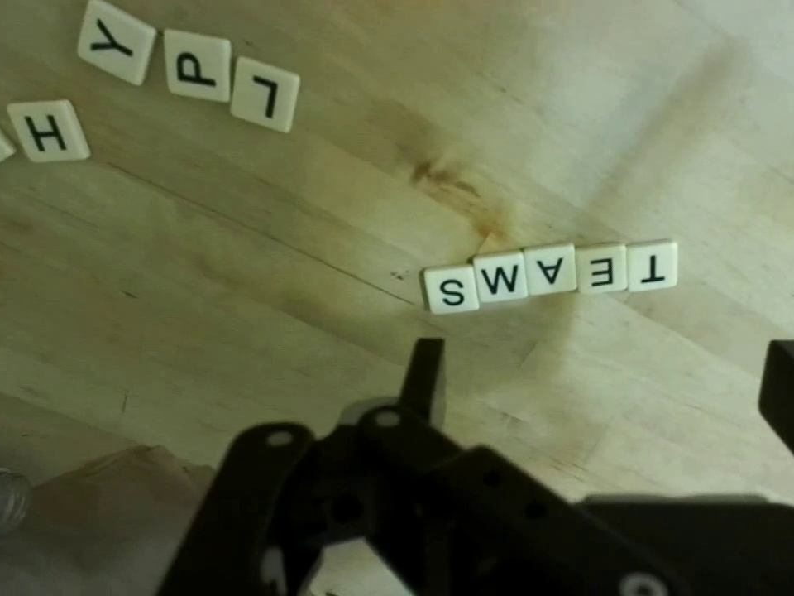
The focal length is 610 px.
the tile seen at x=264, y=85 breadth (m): 0.02
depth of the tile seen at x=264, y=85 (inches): 7
